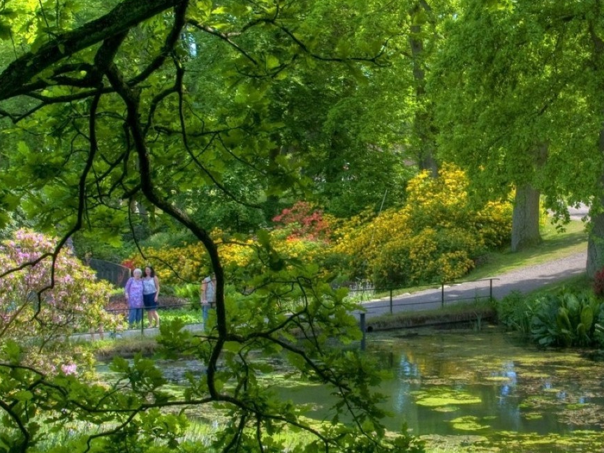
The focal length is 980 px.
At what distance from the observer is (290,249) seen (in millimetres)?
25506

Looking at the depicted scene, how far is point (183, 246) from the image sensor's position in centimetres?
3288

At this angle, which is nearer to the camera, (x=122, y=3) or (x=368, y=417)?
(x=122, y=3)

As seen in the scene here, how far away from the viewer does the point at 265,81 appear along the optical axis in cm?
425

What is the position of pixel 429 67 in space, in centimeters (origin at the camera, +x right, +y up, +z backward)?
(306, 383, -2320)

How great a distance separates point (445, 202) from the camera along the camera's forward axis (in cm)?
3101

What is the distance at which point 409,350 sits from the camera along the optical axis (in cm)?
1999

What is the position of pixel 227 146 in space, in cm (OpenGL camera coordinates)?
(-31, 34, -418)

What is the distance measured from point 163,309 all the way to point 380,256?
22.8 ft

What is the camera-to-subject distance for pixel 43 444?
7.65 metres

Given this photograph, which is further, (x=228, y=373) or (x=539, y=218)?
(x=539, y=218)

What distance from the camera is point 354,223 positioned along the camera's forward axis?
107ft

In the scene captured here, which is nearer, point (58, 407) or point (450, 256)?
point (58, 407)

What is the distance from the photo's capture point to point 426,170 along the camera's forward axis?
34926 millimetres

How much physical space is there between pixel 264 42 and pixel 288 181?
27.6 inches

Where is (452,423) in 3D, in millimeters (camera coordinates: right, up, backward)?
(1973, -2582, -12697)

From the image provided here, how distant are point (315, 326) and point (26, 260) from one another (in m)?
7.28

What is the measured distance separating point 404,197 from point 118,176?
31.1 meters

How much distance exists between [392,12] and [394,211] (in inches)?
396

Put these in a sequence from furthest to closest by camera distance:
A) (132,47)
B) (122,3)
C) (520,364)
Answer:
1. (520,364)
2. (132,47)
3. (122,3)

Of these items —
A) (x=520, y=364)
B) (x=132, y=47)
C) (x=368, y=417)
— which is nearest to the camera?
(x=368, y=417)

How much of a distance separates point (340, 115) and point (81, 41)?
30.4 meters

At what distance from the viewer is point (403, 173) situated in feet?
120
